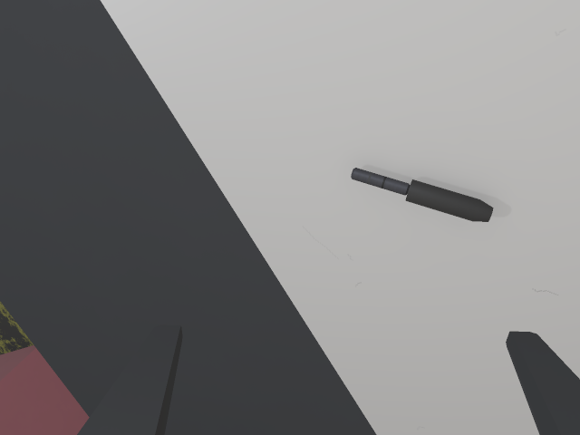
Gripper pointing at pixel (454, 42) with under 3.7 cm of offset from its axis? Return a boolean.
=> false
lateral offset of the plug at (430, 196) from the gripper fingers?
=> Something like 5.6 cm to the right.
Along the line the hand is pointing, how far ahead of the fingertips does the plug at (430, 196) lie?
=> Looks like 13.9 cm.
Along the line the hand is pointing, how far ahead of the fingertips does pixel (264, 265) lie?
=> 17.3 cm.
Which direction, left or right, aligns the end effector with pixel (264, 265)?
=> Left for pixel (264, 265).
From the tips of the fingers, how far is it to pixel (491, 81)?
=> Distance is 16.7 cm.
